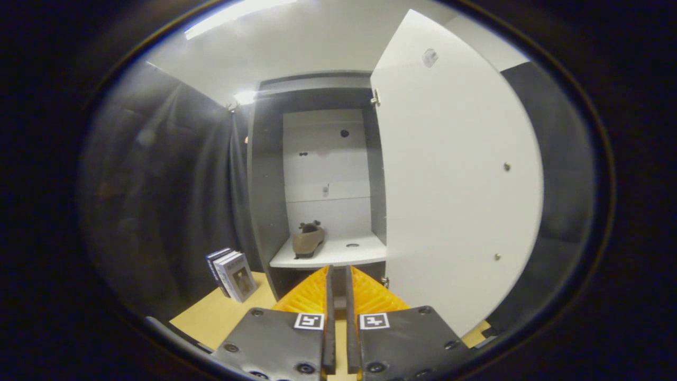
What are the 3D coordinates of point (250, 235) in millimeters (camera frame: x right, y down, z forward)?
(-638, 303, 1046)

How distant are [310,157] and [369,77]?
1.433ft

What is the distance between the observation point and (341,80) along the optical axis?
426 mm

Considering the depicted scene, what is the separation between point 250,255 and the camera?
1045 millimetres

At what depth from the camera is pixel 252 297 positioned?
0.600 meters

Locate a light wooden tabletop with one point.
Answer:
(222, 312)

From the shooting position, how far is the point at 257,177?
1.407 ft

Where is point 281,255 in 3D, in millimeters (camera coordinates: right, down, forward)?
(-190, 204, 477)

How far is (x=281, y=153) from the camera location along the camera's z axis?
66.7 cm

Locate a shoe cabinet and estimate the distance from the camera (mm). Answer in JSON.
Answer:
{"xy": [317, 174], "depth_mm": 709}

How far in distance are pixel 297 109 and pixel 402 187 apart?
0.573 metres

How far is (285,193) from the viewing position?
70.2 cm

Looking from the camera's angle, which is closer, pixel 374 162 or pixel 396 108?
pixel 396 108

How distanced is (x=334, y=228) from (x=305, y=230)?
0.171m

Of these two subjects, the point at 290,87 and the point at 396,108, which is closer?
the point at 396,108

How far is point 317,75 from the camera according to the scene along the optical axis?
412mm

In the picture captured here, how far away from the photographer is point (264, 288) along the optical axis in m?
0.700

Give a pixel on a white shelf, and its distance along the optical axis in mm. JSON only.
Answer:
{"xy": [339, 253], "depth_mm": 495}

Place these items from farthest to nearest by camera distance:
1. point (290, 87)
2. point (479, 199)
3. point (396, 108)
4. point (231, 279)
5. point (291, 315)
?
point (231, 279) > point (290, 87) > point (396, 108) > point (479, 199) > point (291, 315)

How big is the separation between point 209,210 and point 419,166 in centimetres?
119.7
